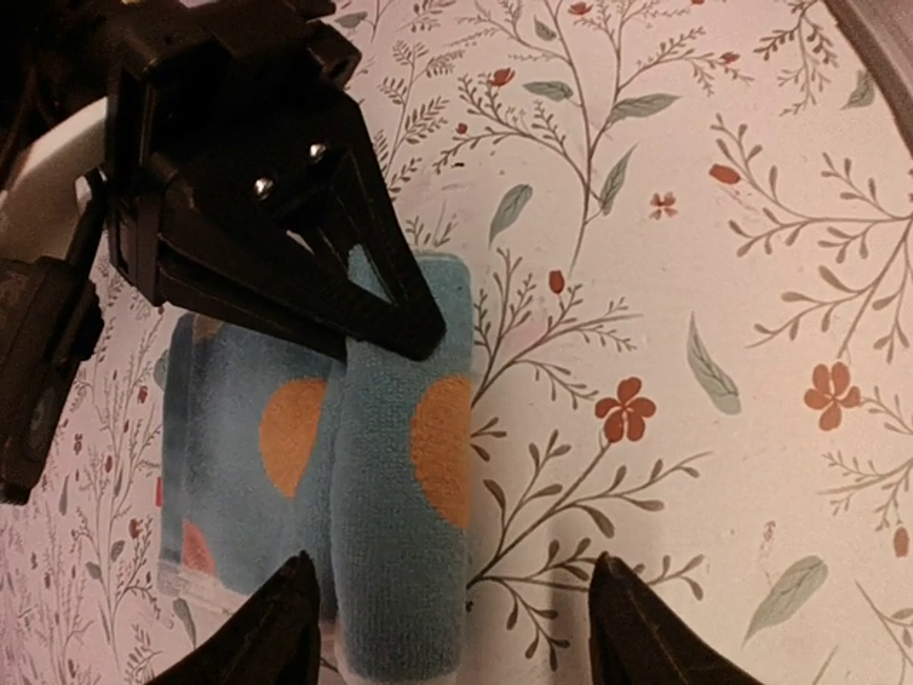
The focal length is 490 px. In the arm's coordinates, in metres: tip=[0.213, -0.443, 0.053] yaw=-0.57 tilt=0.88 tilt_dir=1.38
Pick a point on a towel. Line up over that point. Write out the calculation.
Towel: at (296, 450)
Spot straight below the gripper: (519, 559)
Offset right in the image ≈ -0.074 m
Offset up in the image ≈ 0.034 m
Image right, in the arm's axes = (cos(yaw), sin(yaw)) = (cos(-0.57), sin(-0.57)) = (0.842, -0.540)
Image up, in the arm's axes = (-sin(yaw), cos(yaw)) = (0.540, 0.842)
Move = offset right × image right + offset up × image up = -0.074 × (0.842, -0.540) + 0.034 × (0.540, 0.842) = (-0.044, 0.069) m
New position = tip + move = (0.213, -0.443) + (-0.044, 0.069) = (0.169, -0.374) m
Distance to move = √((-0.044)² + 0.069²) = 0.082 m
Lined up already (within 0.02 m)? 0.082 ≥ 0.02, so no
